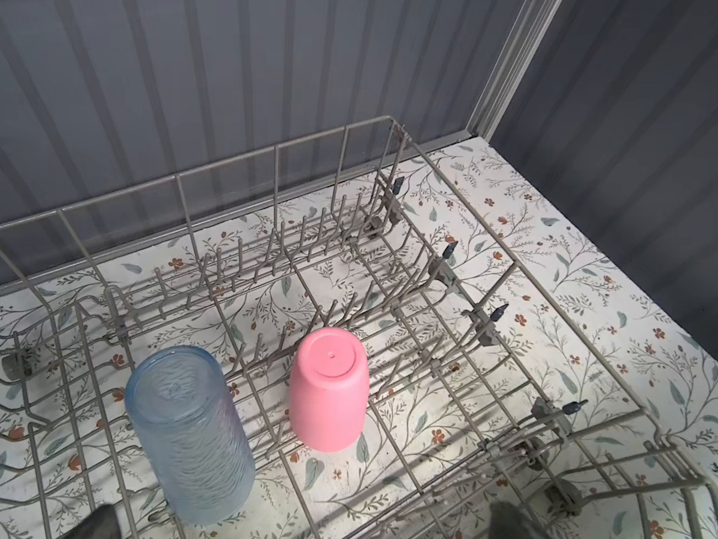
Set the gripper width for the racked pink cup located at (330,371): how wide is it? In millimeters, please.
Approximately 67 millimeters.

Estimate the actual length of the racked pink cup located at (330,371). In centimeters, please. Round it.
Approximately 12 centimeters.

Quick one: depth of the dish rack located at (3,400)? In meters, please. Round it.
0.41 meters.

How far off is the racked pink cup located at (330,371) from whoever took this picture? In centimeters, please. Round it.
Close to 30 centimeters.

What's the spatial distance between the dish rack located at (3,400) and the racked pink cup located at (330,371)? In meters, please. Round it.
I'd say 0.38 meters.

